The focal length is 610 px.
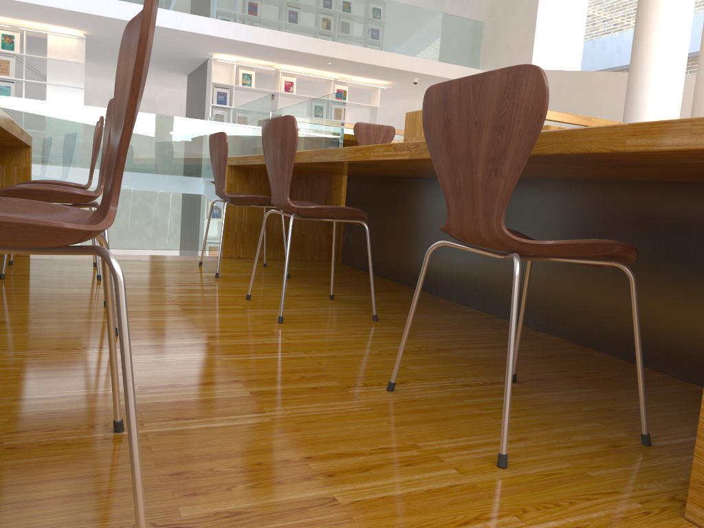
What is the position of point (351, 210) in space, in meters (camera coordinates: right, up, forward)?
(0.00, 0.19, 2.13)

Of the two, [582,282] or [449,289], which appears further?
[449,289]

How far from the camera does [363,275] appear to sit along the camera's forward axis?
11.2ft

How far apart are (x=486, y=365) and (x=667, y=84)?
4.20 meters

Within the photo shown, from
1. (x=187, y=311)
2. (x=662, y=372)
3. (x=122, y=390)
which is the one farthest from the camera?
(x=187, y=311)

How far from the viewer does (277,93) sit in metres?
9.66

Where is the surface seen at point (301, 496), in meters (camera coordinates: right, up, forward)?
(-0.08, -0.35, 0.91)

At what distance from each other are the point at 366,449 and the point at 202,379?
0.49 meters

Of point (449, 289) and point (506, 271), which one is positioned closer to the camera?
point (506, 271)

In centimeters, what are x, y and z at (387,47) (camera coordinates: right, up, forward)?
(53, 324, 911)

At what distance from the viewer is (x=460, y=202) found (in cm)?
124

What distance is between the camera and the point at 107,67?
10871 mm

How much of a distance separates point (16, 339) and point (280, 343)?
27.7 inches

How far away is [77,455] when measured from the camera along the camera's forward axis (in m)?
0.98

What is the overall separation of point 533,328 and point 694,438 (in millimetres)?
1008

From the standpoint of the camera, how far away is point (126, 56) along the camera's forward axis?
93 cm

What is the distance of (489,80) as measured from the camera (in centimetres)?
111

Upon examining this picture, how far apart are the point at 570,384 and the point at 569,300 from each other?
1.92 feet

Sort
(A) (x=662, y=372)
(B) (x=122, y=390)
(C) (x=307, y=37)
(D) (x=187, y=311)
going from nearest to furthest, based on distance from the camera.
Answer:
(B) (x=122, y=390) < (A) (x=662, y=372) < (D) (x=187, y=311) < (C) (x=307, y=37)

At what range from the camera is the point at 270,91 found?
31.4 feet

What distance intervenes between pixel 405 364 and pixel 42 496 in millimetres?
1002

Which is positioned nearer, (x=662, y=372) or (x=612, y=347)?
(x=662, y=372)

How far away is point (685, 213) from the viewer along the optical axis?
1.73 metres
